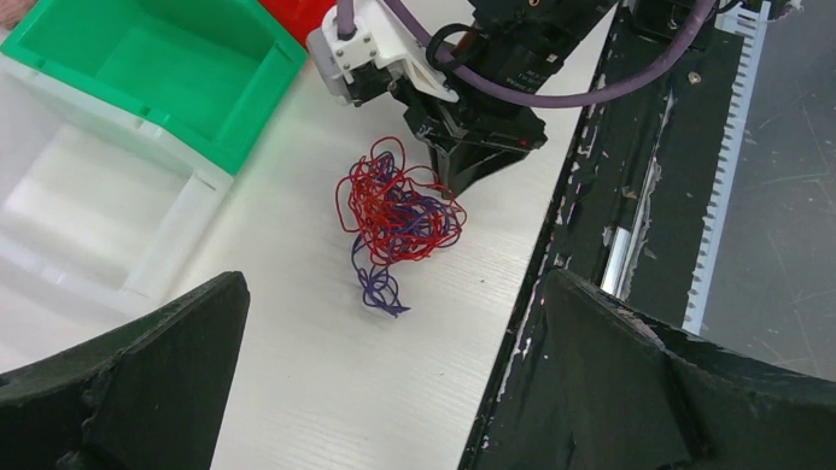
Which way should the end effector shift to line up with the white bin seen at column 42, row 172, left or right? Left.
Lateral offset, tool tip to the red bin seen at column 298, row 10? Left: 79 millimeters.
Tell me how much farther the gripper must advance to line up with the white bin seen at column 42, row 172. 215 millimeters.
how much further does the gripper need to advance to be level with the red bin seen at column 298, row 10 315 millimeters.
